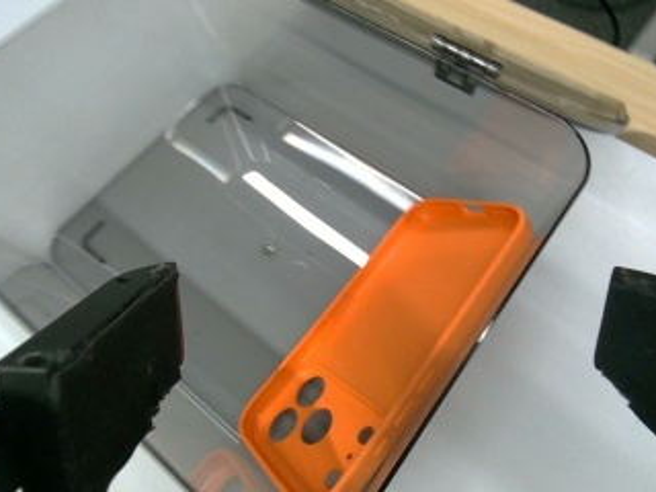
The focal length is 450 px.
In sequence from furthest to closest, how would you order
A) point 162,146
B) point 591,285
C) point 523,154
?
point 162,146 → point 523,154 → point 591,285

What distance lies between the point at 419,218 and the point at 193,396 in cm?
14.9

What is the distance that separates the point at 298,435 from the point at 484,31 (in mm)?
307

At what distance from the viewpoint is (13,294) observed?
258mm

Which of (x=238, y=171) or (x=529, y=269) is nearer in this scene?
(x=529, y=269)

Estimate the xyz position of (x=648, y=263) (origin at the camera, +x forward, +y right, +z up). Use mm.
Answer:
(234, 174, -9)

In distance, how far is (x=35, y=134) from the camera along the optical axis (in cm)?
23.1

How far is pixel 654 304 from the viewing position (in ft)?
0.240

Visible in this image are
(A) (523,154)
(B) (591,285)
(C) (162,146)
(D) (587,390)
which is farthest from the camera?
(C) (162,146)

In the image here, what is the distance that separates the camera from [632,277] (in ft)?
0.258

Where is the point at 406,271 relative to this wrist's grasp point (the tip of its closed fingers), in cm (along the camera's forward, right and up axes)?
(12.2, 2.9, -0.7)

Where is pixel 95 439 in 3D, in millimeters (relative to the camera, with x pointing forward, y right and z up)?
(64, -33, -27)

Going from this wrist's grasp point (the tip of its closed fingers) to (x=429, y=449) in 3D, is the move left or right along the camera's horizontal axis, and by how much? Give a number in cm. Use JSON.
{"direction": "right", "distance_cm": 3.5}

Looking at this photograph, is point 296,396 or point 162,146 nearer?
point 296,396

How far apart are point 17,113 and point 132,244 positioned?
8.5 centimetres

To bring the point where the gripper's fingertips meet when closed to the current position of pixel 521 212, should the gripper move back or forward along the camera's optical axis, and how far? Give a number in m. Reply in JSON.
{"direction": "forward", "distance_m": 0.078}

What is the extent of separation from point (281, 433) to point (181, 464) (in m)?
0.051

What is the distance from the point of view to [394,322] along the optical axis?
223 millimetres

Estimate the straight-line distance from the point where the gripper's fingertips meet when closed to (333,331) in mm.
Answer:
126

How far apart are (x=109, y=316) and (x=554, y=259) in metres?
0.232

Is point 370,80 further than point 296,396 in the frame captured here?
Yes

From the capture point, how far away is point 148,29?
25.6cm

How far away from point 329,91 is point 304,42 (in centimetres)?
5.0

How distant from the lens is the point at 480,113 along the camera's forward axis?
0.279 m

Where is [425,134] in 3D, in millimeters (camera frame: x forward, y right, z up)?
(277, 61, 70)

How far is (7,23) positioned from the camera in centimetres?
35.4

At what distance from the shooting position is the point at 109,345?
2.59 inches
